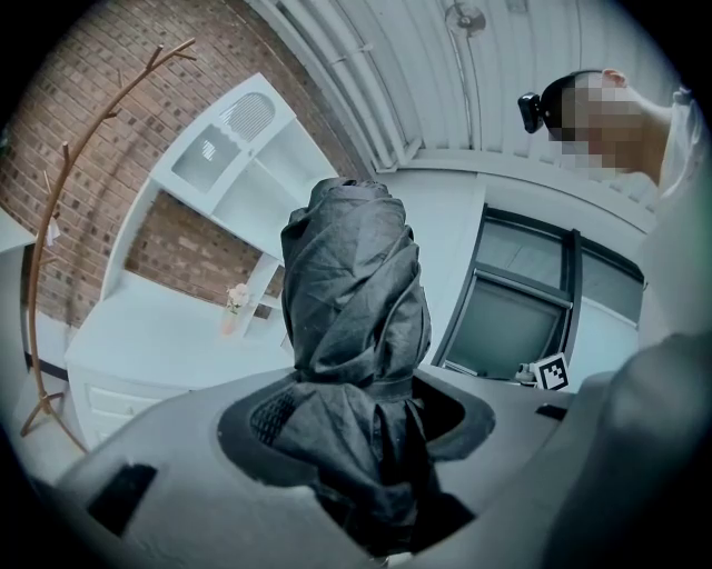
- How far back from the lens is pixel (492, 309), in cm?
- 114 centimeters
- Let me know the depth of pixel (495, 322). (in cm)
- 111 centimeters
- Which one's further back, pixel (437, 151) or pixel (217, 193)?
- pixel (437, 151)
- From this vantage point, how far off is pixel (316, 171), in cm?
- 97 centimeters
- Q: distance between pixel (316, 171) and pixel (444, 309), in cm?
- 120 centimeters
- I want to know how far pixel (444, 309) is from the camera. (in cm)
- 95 centimeters
- Range to pixel (269, 142), in cm?
- 75 centimeters
